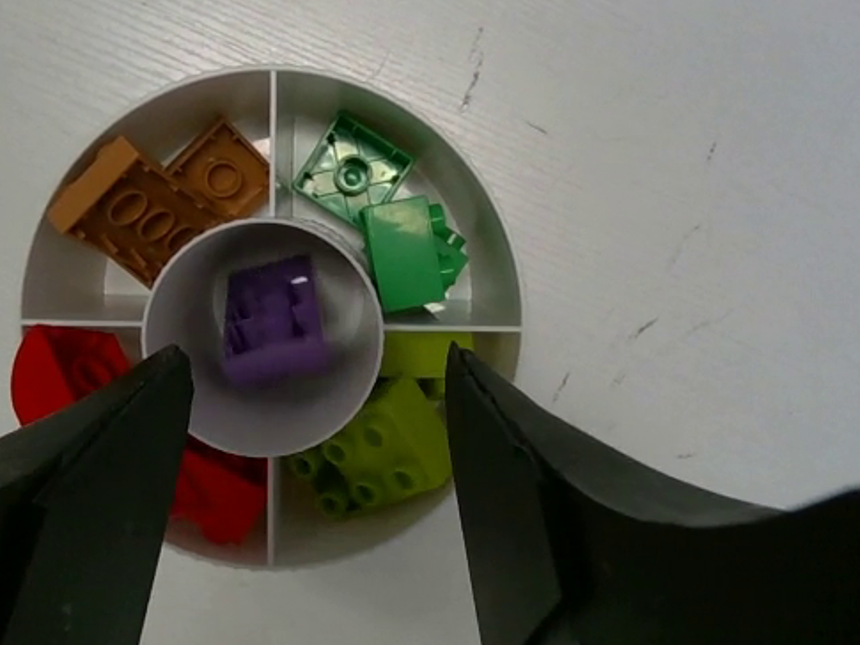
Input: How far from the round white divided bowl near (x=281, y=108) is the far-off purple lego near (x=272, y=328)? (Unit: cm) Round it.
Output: 7 centimeters
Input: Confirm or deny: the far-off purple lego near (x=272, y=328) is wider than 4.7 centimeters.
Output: no
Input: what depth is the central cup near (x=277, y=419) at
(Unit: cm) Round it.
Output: 19 centimeters
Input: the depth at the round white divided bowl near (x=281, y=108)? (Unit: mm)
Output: 208 millimeters
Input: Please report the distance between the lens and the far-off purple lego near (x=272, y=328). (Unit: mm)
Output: 200 millimeters
